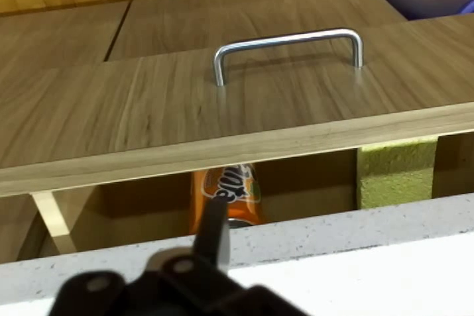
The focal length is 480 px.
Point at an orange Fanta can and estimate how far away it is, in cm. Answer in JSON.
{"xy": [223, 182], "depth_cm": 36.7}
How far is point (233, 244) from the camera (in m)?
0.305
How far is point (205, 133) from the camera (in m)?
0.301
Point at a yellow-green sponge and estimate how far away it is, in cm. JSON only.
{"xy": [394, 162], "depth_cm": 42.8}
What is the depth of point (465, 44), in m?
0.373
